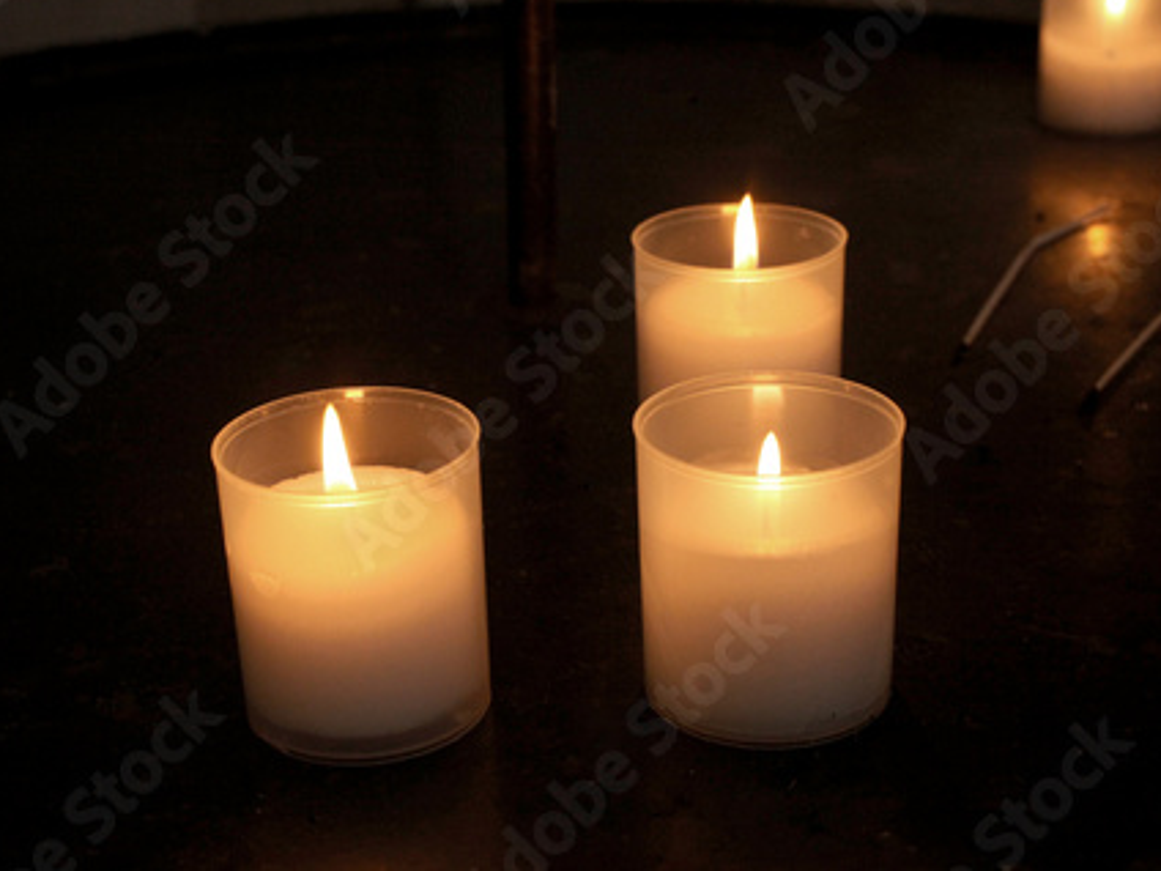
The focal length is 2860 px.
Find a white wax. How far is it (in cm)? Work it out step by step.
Position in the image: (779, 587)
Edges: (724, 469), (814, 740)
Size in pixels = √((814 − 724)² + (740 − 469)²) = 286 px
True size ≈ 5.4 cm
Distance from the camera = focal length × true size / size in pixels = 2860 × 5.4 / 286 = 54.0 cm
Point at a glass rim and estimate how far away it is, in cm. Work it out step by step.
Position in the image: (787, 384)
Edges: (633, 420), (904, 425)
Size in pixels = √((904 − 633)² + (425 − 420)²) = 271 px
True size ≈ 5.4 cm
Distance from the camera = focal length × true size / size in pixels = 2860 × 5.4 / 271 = 57.0 cm
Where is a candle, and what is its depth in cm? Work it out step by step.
Position in the image: (357, 571)
Edges: (340, 390), (373, 760)
Size in pixels = √((373 − 340)² + (760 − 390)²) = 371 px
True size ≈ 7.1 cm
Distance from the camera = focal length × true size / size in pixels = 2860 × 7.1 / 371 = 54.7 cm
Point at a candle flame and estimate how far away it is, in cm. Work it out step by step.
Position in the image: (335, 456)
Edges: (327, 406), (340, 488)
Size in pixels = √((340 − 327)² + (488 − 406)²) = 83 px
True size ≈ 1.6 cm
Distance from the camera = focal length × true size / size in pixels = 2860 × 1.6 / 83 = 55.1 cm
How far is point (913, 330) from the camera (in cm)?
75.3
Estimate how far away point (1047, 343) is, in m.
0.73
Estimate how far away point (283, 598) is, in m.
0.54
